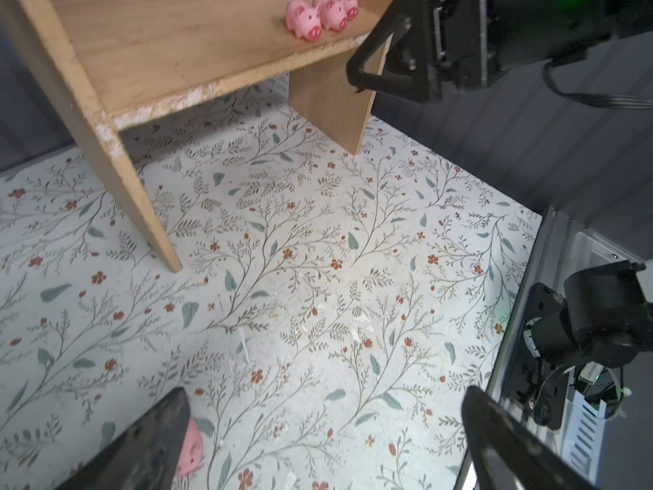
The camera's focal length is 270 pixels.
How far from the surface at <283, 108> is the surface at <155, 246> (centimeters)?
around 41.1 centimeters
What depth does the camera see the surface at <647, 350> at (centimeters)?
around 28.9 centimeters
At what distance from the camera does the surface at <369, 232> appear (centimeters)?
around 46.1 centimeters
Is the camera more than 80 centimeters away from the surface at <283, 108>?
no
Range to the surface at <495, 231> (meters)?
around 0.510 meters
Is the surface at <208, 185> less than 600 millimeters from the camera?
yes
